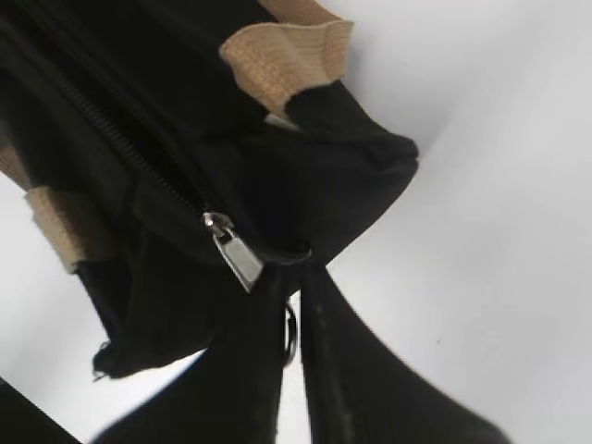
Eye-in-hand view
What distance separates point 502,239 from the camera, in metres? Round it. about 0.30 m
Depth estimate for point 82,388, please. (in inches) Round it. about 14 in
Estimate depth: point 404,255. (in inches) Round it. about 12 in
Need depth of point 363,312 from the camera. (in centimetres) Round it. about 31 cm
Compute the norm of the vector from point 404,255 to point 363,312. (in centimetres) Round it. about 5 cm
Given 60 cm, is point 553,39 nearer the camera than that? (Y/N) Y
